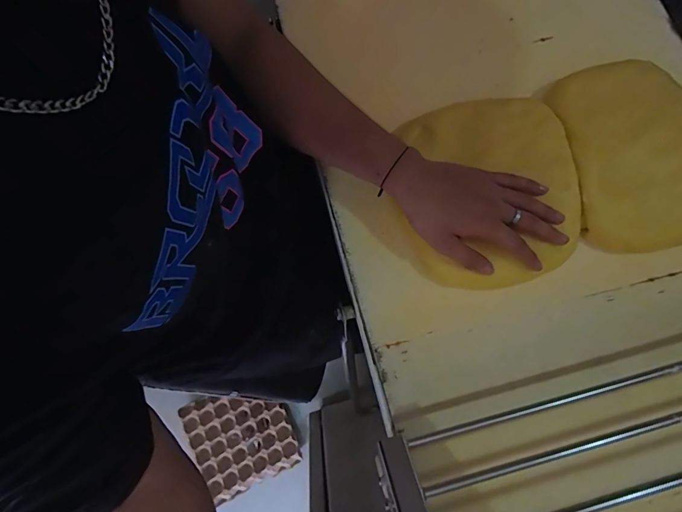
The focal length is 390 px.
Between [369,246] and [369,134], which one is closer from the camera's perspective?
[369,134]

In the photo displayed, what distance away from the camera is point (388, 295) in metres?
0.434

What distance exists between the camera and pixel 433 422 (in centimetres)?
40.1

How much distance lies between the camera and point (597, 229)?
437 millimetres

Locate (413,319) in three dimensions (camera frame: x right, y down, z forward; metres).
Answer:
(0.079, 0.069, 0.430)

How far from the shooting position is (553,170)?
0.423 metres

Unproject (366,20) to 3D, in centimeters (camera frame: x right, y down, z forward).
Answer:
(3.5, -32.2, 53.9)

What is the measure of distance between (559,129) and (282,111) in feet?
0.993

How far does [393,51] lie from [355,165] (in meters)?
0.248

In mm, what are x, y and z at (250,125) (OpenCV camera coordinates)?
(-81, -116, 353)

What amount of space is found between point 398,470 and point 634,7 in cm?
66.1

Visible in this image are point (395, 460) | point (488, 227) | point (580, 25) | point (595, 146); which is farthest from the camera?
point (580, 25)

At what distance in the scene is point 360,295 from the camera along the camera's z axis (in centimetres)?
43.5

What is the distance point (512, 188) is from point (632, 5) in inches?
15.08

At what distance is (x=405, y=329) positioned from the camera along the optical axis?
0.426 m

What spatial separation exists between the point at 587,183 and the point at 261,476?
116.4cm

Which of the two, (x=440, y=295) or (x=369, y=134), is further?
(x=440, y=295)

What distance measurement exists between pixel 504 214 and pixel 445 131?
0.119m

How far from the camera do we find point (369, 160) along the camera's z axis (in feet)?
1.258

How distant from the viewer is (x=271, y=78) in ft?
1.258

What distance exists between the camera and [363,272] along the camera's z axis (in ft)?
1.448

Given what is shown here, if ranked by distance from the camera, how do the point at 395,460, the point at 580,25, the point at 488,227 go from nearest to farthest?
the point at 395,460 → the point at 488,227 → the point at 580,25

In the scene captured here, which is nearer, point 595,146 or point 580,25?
point 595,146
